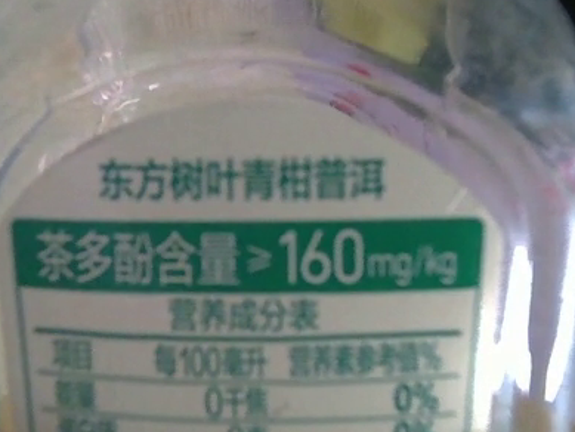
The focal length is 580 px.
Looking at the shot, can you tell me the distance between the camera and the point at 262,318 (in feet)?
0.19

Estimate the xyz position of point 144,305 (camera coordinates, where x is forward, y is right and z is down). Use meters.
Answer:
(0.057, -0.014, 0.009)

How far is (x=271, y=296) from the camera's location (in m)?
0.06

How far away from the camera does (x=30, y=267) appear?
2.26 inches

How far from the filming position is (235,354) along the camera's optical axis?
0.06 m

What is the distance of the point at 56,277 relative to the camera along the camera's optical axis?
0.188 feet

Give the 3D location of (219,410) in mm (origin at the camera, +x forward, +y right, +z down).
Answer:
(59, -7, 20)

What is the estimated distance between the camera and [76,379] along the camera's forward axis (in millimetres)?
59

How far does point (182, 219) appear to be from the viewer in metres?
0.06

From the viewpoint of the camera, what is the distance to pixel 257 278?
0.06 m
